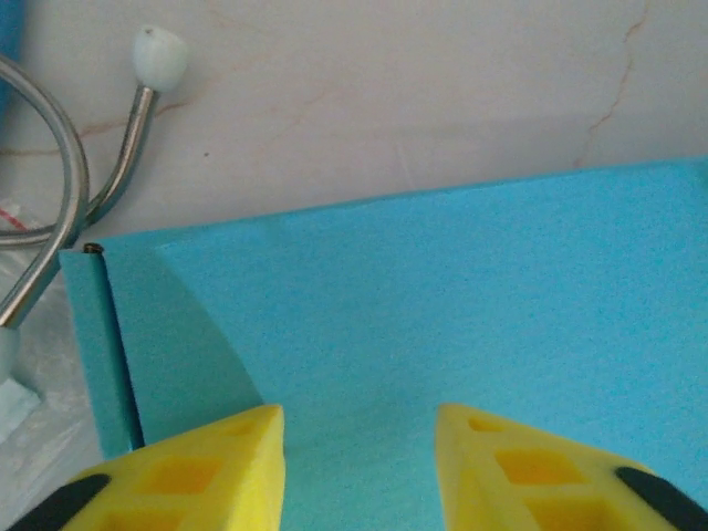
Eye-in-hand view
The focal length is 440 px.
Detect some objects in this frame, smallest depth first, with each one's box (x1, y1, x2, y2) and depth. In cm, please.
stethoscope: [0, 25, 188, 384]; 9.3 cm
clear plastic bag: [0, 199, 101, 529]; 10.2 cm

